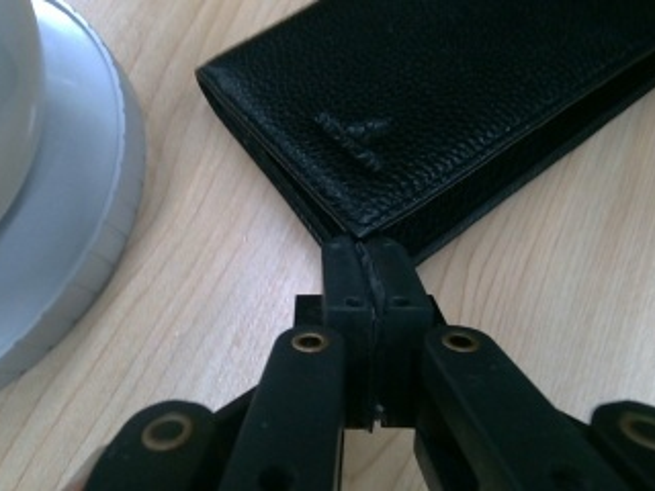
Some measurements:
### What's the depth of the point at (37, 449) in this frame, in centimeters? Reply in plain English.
From the viewpoint of this photo, the point at (37, 449) is 12.4 cm away.

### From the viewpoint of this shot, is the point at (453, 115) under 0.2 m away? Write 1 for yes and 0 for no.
1

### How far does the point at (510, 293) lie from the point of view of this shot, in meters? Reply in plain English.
Looking through the camera, the point at (510, 293) is about 0.138 m away.

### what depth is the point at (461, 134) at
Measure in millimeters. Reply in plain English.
From the lens, the point at (461, 134) is about 128 mm away.

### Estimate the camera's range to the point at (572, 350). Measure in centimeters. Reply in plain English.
The z-distance from the camera to the point at (572, 350) is 13.2 cm.

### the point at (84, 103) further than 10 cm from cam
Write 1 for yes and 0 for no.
1

